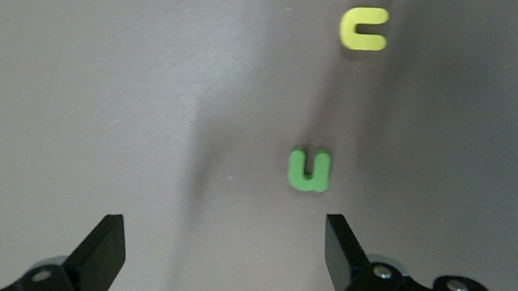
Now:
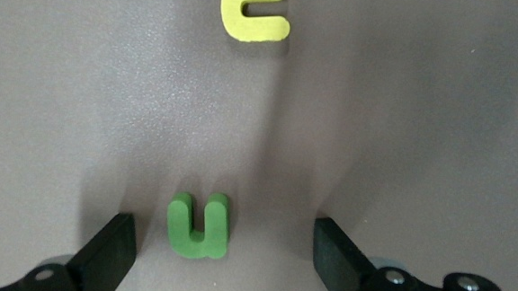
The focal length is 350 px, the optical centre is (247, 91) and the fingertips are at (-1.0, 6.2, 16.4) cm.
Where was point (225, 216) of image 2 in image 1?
[329, 164]
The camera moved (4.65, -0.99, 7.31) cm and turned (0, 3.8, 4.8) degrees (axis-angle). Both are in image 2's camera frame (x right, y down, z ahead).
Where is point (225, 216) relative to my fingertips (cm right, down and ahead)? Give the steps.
In image 1: (329, 164)
Lens distortion: small
Without the rotation = (329, 164) rotated by (0, -3.8, -4.8) degrees = (311, 157)
Shift in x = 311 − 225 = 86 px
Pixels from centre = 311 − 247 = 64 px
Depth = (focal length × move right − pixels from centre × move ahead) ÷ shift = (350 × 4.65 − 64 × 7.31) ÷ 86 = (1627.5 − 467.84) ÷ 86 = 1159.66 ÷ 86 = 13.5 cm
Right of the camera = (x − centre x) × depth ÷ focal length = (225 − 247) × 13.5 ÷ 350 = -0.8 cm
Down from the camera = (y − centre y) × depth ÷ focal length = (216 − 91) × 13.5 ÷ 350 = 4.8 cm
Offset = (right, down, depth) − fingertips = (-0.8, 4.8, 13.5) − (-1.0, 6.2, 16.4) = (0.2, -1.4, -2.9) cm
Is that point where the fingertips would close? maybe
